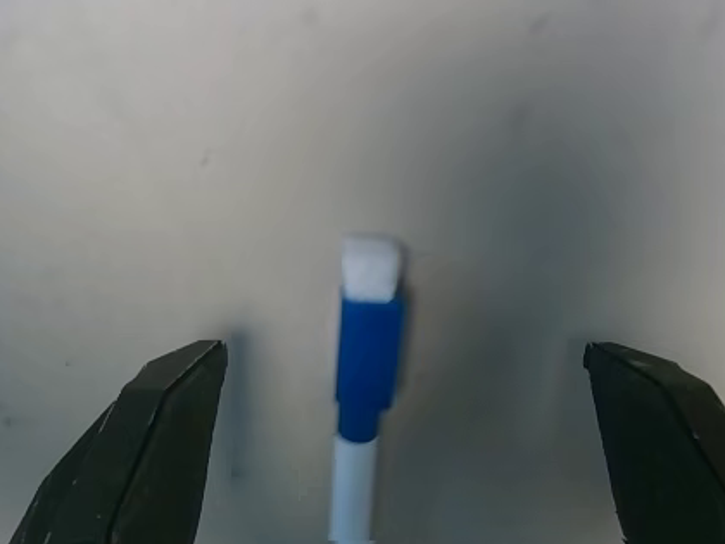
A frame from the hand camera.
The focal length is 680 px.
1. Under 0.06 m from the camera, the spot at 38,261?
no
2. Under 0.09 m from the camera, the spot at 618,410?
no
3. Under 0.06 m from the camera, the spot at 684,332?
no
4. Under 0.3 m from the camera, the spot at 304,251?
yes
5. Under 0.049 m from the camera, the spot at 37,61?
no
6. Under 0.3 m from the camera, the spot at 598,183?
yes
